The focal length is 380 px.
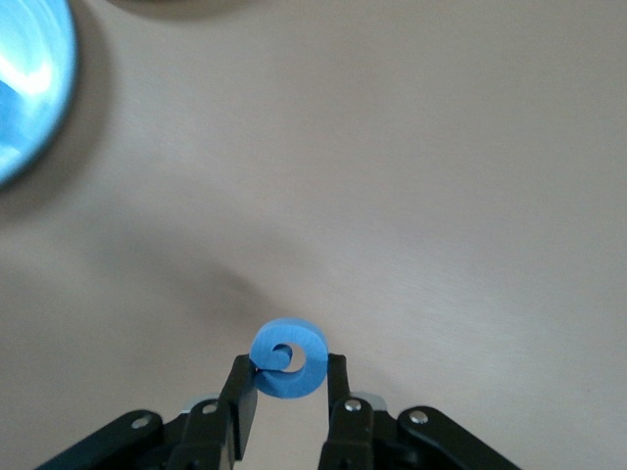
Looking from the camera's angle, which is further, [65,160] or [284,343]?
[65,160]

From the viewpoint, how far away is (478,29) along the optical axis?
26.7 cm

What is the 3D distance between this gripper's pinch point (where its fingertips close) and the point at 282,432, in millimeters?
101

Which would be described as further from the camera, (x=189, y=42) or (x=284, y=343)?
(x=189, y=42)

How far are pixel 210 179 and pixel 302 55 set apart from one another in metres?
0.107

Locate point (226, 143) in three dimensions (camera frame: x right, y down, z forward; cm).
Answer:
(-5.9, -6.2, 25.3)

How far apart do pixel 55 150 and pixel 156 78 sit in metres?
0.081

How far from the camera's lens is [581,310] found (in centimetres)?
25.5

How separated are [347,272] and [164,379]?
135 millimetres

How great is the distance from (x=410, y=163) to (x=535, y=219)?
0.094 metres

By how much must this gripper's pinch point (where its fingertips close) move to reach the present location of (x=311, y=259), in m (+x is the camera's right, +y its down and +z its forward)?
(0.008, -0.044, 0.086)

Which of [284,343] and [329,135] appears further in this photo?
[329,135]

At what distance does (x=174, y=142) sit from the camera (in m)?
0.252

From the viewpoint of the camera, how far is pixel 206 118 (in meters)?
0.254

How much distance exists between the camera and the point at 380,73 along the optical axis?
0.859ft

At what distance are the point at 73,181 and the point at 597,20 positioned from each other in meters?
0.382

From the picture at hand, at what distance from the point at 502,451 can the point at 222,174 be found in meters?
0.258

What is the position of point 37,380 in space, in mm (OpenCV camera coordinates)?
(-175, 91, 236)

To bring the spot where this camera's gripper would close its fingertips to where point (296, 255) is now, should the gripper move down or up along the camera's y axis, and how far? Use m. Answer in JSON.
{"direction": "up", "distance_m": 0.048}

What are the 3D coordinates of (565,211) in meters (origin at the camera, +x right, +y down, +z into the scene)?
(0.173, -0.018, 0.260)

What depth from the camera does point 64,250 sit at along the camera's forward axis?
243mm

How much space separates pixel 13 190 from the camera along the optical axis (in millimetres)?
245

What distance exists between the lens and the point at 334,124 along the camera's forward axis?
0.257m

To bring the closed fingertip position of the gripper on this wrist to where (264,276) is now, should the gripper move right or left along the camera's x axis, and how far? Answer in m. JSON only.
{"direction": "left", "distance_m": 0.023}

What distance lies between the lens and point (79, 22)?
25.6 cm
